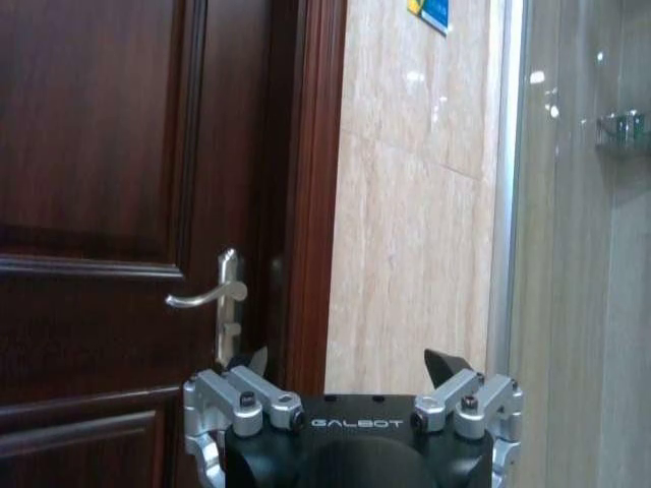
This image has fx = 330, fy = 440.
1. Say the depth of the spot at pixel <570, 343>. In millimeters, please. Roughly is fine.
692 millimetres.
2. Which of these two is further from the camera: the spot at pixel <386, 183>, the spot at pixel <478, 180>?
The spot at pixel <478, 180>.
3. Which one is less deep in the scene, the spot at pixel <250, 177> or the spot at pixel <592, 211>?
The spot at pixel <250, 177>.
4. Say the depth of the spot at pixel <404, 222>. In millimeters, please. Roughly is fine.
635 millimetres.
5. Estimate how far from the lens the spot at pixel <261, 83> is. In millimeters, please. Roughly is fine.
565 millimetres.
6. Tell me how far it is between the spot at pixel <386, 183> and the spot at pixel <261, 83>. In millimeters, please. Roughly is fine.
255 millimetres.
